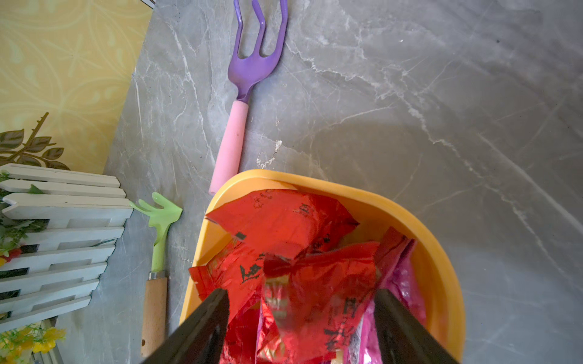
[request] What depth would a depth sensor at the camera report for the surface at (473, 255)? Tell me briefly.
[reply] The scene depth at the surface at (473, 255) is 0.134 m.
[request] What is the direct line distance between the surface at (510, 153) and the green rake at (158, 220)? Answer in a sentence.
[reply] The estimated distance from the green rake at (158, 220) to the surface at (510, 153) is 0.376 m.
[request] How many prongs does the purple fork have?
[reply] Three prongs.
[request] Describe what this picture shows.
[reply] Seen from above, a yellow container holds shiny red and pink packets on a gray marbled surface, with small garden tools, a white slatted fence-like item and some plants nearby, and dark blurry gripper tips at the bottom edge.
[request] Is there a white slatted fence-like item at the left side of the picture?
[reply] Yes, there is.
